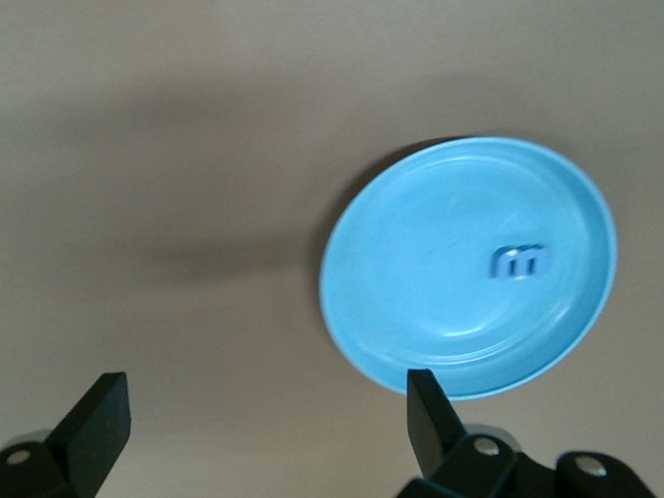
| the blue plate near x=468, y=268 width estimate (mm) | 195 |
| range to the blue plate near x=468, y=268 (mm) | 336 |
